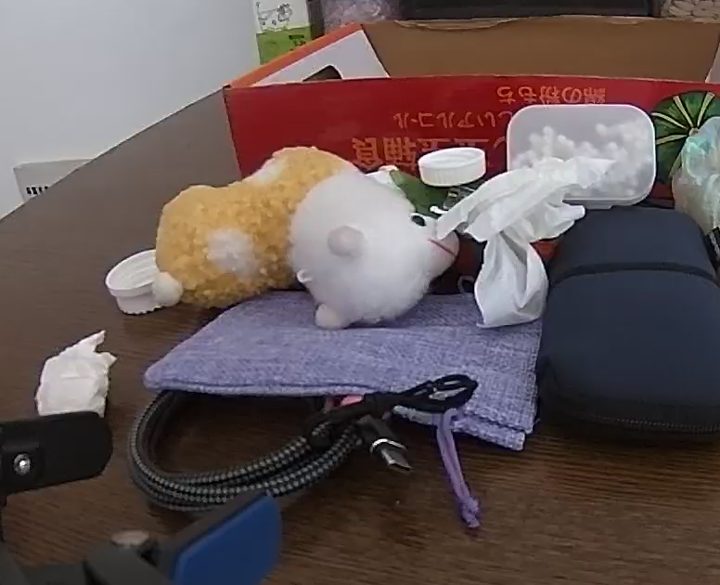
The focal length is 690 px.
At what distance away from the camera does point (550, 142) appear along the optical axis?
296 millimetres

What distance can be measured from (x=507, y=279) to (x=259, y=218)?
0.116 m

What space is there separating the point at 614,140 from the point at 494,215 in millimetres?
76

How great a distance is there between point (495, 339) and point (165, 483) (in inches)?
5.08

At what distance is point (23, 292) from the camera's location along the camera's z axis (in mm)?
403

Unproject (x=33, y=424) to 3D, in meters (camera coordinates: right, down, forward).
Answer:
(-0.088, 0.033, 0.167)

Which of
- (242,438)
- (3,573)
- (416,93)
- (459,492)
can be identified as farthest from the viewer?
(416,93)

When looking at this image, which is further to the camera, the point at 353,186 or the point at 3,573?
the point at 353,186

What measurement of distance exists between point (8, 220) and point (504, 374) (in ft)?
1.556

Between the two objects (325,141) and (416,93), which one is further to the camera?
(325,141)

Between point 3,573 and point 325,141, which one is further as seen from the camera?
point 325,141

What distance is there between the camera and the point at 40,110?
124.8 centimetres

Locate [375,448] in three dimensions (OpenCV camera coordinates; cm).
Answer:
(0.4, 4.5, 20.0)

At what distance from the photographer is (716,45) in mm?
493

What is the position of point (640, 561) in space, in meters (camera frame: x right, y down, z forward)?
(0.077, 0.076, 0.172)

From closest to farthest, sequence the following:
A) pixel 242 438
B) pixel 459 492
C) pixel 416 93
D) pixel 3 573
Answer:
pixel 3 573 → pixel 459 492 → pixel 242 438 → pixel 416 93

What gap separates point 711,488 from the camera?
18.7 centimetres

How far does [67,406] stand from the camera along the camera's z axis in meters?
0.259

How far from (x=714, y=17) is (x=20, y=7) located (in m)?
1.198

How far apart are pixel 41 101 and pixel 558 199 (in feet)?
4.143

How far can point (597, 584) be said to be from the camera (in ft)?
0.552

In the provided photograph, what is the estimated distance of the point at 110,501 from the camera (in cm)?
23.2

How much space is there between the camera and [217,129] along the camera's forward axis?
2.067 ft
